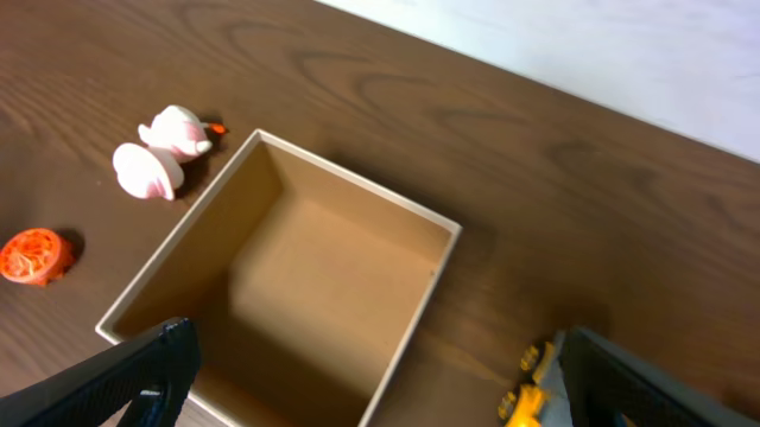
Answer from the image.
1. How far forward of the tool tip is the orange disc @ [36, 255], along the tool axis?
That'd be 9.2 inches.
2. How far ahead of the fingertips, in the direction they point, is the box @ [297, 262]?
That'd be 9.8 inches.
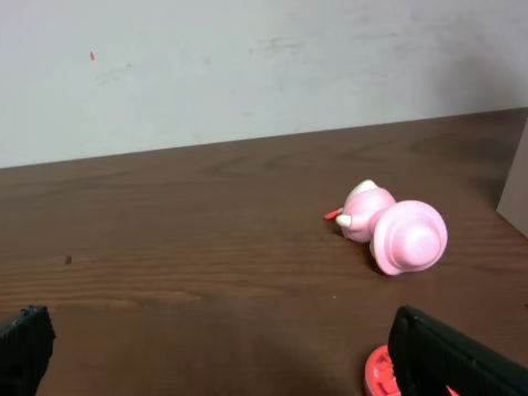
3. How far forward of the tool tip is the pink toy @ [404, 229], along the tool axis?
That'd be 7.2 inches.
